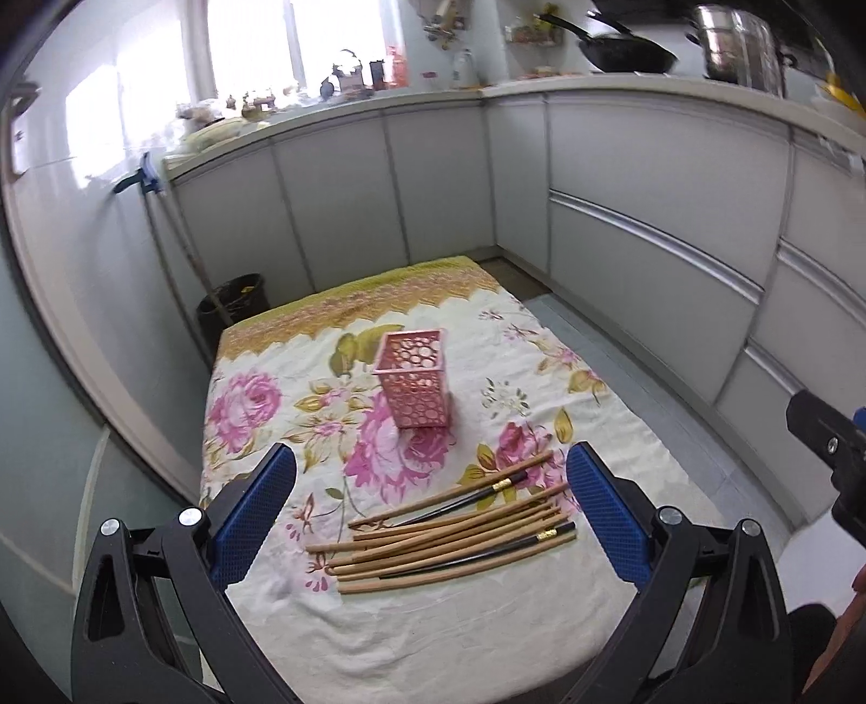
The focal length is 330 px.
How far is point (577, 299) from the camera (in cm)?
104.2
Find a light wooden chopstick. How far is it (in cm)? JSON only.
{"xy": [533, 460], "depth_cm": 34.6}
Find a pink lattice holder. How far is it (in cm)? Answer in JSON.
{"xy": [398, 375], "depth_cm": 35.8}
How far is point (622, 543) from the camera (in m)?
0.066
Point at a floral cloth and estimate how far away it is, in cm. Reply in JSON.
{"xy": [561, 402], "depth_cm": 40.6}
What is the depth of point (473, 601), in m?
0.239
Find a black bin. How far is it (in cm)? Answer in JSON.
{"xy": [250, 301], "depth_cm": 89.3}
